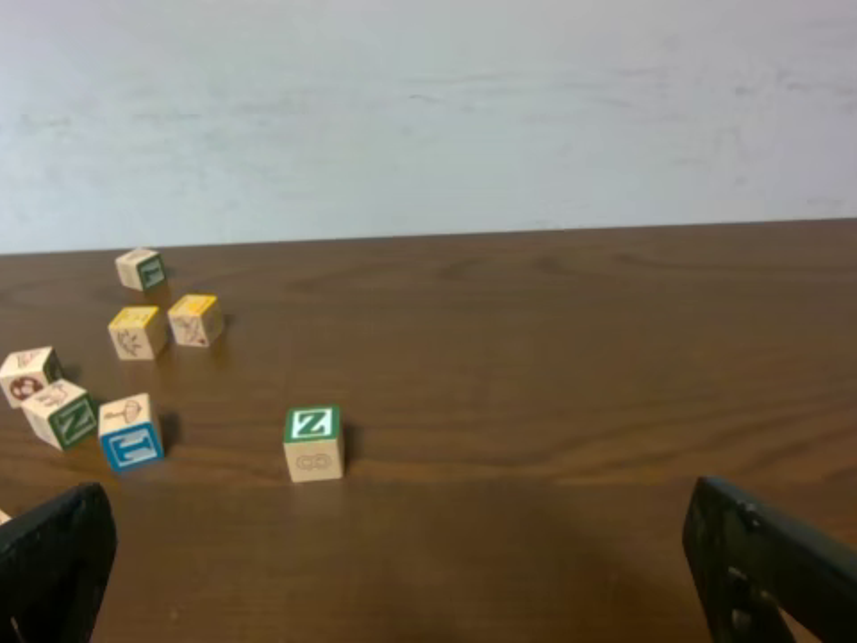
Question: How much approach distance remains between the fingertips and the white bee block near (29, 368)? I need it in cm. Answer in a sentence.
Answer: The approach-axis offset between the TCP and the white bee block near (29, 368) is 27.3cm.

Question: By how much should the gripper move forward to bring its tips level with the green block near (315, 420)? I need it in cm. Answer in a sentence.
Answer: The approach depth from the fingertips to the green block near (315, 420) is about 20.4cm.

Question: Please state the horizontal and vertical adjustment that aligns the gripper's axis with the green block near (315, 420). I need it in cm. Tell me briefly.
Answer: It's 4.2cm to the left and 11.8cm down.

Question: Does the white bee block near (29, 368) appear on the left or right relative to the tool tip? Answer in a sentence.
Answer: Aligning the TCP with the white bee block near (29, 368) requires a shift to the left.

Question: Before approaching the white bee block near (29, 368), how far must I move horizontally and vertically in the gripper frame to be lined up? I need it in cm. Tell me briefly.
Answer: Move 24.9cm to the left and 12.5cm down.

